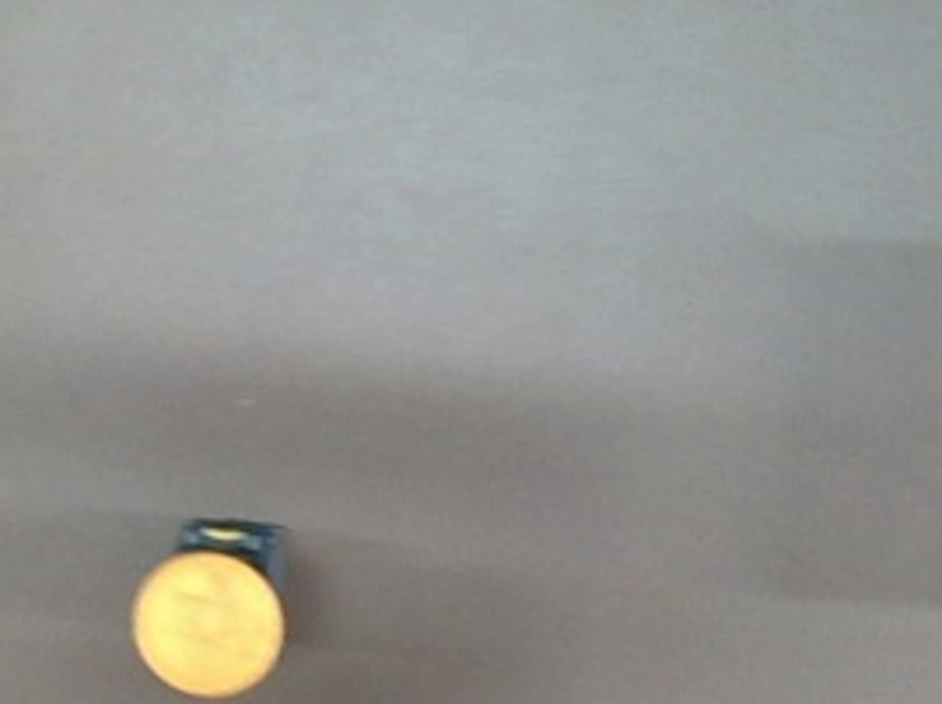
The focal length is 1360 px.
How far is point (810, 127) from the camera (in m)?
0.405
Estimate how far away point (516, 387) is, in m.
0.425
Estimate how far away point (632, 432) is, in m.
0.426
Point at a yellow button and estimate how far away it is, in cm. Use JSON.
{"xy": [204, 618], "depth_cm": 36.6}
